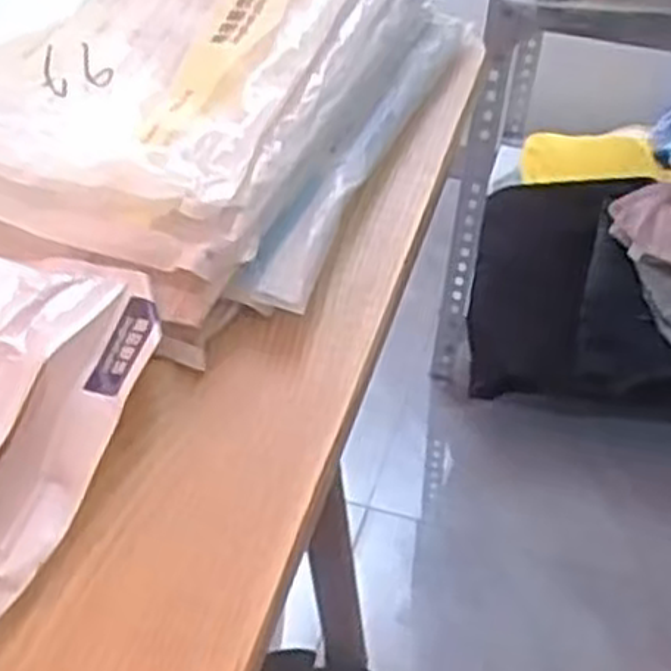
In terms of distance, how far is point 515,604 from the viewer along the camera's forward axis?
1.234 metres

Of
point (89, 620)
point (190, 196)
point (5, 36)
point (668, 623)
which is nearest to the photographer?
point (89, 620)

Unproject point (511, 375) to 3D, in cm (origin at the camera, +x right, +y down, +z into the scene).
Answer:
(21.7, 5.0, 130.1)

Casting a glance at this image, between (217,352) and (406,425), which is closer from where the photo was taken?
(217,352)

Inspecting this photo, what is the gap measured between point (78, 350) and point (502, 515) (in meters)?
0.954

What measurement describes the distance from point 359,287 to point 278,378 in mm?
68

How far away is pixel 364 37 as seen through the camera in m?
0.557

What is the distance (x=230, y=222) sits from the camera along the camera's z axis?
1.522 feet

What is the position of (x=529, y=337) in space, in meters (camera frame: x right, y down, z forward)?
(0.238, 0.002, 1.296)

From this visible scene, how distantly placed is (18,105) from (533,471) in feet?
3.196

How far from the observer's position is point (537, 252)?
1.305 metres

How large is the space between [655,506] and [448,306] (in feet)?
1.172

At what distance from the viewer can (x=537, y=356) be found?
129.3cm

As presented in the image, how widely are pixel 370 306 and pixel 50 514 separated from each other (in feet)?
0.594

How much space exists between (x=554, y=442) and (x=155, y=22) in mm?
940

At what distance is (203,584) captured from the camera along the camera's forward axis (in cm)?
39.3

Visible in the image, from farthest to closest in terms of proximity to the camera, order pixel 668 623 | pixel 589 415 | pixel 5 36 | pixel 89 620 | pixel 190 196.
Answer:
pixel 589 415 > pixel 668 623 > pixel 5 36 > pixel 190 196 > pixel 89 620

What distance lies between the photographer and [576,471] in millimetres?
1345

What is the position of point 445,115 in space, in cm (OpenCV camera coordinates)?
(6.3, -12.8, 60.6)

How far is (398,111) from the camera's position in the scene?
0.573m

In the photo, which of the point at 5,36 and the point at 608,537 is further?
the point at 608,537

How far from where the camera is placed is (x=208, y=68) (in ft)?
1.743
